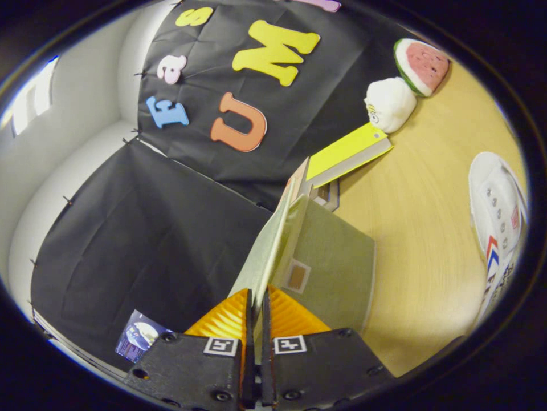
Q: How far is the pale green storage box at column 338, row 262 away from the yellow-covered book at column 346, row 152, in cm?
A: Around 37.7 cm, point to point.
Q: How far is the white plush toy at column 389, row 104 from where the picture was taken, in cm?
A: Approximately 31.0 cm.
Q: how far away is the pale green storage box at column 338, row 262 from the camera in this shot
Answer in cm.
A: Looks like 22.0 cm.
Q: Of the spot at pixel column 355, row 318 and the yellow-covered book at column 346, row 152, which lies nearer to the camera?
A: The spot at pixel column 355, row 318 is closer to the camera.
